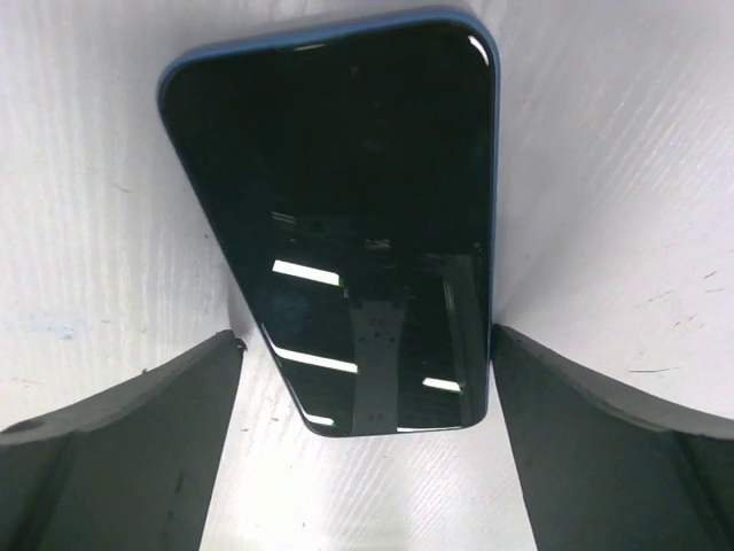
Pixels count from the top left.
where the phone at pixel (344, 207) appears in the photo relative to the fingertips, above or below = above
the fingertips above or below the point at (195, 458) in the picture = above
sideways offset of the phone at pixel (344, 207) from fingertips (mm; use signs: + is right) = -5
